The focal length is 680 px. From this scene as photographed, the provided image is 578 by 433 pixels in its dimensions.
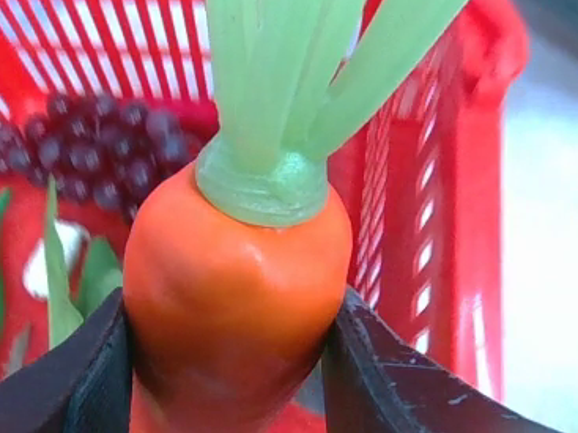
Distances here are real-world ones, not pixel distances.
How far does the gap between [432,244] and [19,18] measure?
1.049ft

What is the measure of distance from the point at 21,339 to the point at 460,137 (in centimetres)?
32.0

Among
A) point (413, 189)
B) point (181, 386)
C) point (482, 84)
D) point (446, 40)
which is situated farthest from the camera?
point (413, 189)

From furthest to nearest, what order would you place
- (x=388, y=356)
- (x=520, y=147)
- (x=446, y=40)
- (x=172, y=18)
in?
(x=520, y=147) → (x=172, y=18) → (x=446, y=40) → (x=388, y=356)

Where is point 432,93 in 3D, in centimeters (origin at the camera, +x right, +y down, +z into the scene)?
(5.3, -4.6, 25.9)

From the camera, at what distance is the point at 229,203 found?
10.8 centimetres

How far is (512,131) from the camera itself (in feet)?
1.58

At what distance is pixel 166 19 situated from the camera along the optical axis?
1.335 ft

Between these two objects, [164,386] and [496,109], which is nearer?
[164,386]

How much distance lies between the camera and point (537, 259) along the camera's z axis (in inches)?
17.50

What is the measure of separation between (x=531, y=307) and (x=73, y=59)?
0.34m

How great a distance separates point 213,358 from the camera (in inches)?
4.61

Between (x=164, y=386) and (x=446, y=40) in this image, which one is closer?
(x=164, y=386)

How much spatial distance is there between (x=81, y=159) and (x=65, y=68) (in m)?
0.10

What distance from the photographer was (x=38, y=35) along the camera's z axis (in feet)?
1.42

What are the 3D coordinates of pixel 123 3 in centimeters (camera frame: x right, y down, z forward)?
(-10.0, -12.8, 40.1)

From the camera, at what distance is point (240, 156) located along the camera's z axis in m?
0.10

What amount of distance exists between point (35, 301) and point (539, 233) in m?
0.33

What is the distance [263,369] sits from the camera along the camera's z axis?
0.12 metres

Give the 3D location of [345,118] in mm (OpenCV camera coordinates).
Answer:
(8, -15, 104)

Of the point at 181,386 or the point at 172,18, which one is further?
the point at 172,18

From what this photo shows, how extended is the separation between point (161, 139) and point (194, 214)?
0.29 metres

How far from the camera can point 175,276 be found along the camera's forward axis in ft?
0.36
